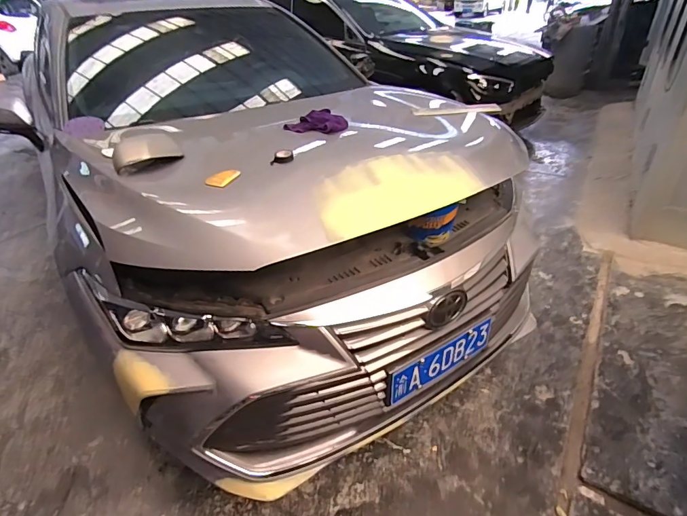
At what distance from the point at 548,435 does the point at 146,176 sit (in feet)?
5.578

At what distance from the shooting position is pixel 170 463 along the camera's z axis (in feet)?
5.211

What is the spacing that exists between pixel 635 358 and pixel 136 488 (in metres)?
2.188

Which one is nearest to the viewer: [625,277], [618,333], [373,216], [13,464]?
[373,216]

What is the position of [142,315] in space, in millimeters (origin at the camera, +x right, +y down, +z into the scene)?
(-549, 156, 1135)

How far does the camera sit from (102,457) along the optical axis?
5.395ft

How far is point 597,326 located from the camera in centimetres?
210.5

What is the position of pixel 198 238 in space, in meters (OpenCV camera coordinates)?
(-0.364, -0.049, 1.046)

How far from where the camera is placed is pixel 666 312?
2140mm

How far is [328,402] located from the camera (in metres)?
1.185

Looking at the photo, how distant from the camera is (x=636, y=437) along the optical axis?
1.610 m

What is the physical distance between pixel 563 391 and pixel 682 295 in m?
1.071

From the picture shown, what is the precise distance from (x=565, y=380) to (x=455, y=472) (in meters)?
0.697

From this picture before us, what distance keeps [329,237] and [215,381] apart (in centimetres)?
49.4

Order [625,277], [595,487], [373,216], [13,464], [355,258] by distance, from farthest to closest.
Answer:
1. [625,277]
2. [13,464]
3. [595,487]
4. [355,258]
5. [373,216]

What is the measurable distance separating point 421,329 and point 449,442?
0.677 meters

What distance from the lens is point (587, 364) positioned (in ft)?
6.265

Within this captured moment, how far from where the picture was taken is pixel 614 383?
1818mm

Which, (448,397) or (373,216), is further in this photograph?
(448,397)

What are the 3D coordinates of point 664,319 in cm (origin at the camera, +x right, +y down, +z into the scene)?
(161.7, 31.0, 209.8)

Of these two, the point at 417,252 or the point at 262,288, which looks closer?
the point at 262,288

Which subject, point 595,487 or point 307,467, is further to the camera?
point 595,487

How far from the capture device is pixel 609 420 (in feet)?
5.498
